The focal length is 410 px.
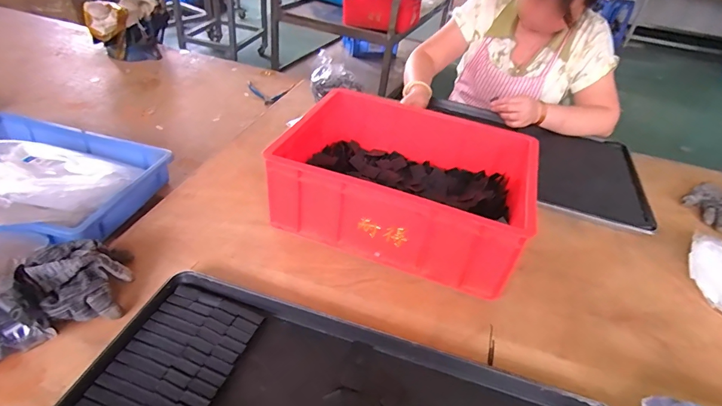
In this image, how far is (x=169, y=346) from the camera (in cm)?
49.2

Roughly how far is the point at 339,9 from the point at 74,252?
2437 millimetres

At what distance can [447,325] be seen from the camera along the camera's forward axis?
58.5cm

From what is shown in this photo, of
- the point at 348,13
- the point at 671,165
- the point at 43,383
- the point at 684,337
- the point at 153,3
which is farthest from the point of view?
the point at 348,13

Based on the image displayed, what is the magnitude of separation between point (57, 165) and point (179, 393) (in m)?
0.429

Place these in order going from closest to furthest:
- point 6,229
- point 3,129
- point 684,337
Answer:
1. point 6,229
2. point 684,337
3. point 3,129

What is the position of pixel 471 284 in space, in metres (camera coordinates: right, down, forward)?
(0.167, 0.123, 0.618)

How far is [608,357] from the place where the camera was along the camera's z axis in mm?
570

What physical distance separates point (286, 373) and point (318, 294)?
137 millimetres

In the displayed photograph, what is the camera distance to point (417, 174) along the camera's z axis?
78.8 cm

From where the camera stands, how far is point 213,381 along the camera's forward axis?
1.530 feet

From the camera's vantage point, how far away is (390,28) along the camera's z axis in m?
2.238

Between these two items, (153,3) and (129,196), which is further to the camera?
(153,3)

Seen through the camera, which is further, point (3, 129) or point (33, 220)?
point (3, 129)

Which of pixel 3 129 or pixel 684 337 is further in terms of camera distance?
pixel 3 129

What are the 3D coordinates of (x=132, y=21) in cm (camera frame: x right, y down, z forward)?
(-63.7, -50.7, 114.4)

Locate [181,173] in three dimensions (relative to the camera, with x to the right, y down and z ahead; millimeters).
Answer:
(-347, -57, 794)

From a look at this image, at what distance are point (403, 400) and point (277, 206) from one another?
1.137 feet

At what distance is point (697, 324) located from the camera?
0.641 metres

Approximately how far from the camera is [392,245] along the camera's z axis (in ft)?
2.077

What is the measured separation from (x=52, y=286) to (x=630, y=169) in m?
1.120

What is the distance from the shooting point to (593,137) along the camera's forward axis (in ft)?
3.481

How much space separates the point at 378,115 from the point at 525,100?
41.0 centimetres
